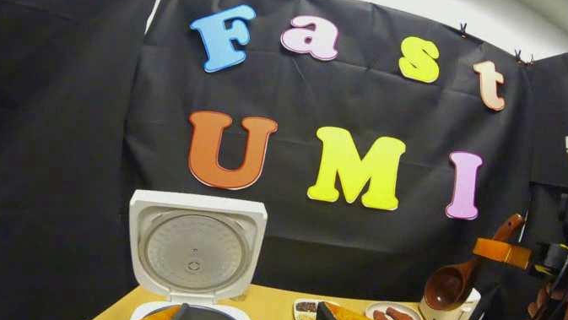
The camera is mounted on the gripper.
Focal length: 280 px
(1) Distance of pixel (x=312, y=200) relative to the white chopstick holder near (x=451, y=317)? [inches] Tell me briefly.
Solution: Roughly 24.6 inches.
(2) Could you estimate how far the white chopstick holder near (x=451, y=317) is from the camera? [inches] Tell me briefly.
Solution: Estimated at 19.8 inches.
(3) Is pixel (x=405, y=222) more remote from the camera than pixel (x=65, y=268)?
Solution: Yes
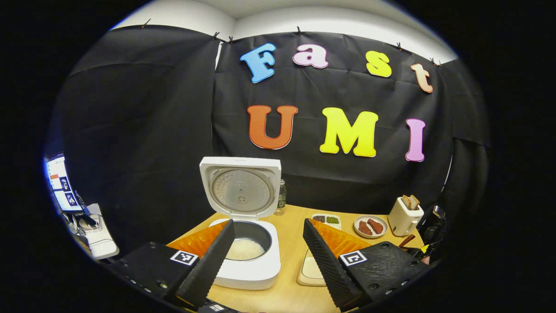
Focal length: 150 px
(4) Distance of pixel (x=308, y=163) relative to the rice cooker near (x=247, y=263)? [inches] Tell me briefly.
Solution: Roughly 26.2 inches.
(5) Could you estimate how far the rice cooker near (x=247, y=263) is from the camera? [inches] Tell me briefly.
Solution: Estimated at 10.4 inches.
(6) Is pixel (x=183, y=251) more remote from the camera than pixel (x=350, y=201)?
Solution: No
